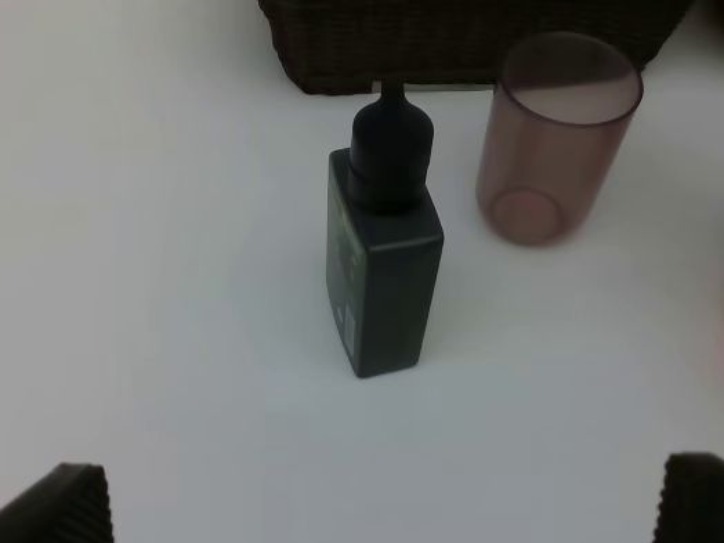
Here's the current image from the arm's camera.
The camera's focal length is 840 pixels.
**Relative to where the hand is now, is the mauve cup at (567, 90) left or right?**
right

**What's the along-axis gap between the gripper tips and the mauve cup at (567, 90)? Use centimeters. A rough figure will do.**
31cm

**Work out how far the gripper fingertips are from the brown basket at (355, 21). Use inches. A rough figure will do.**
15in

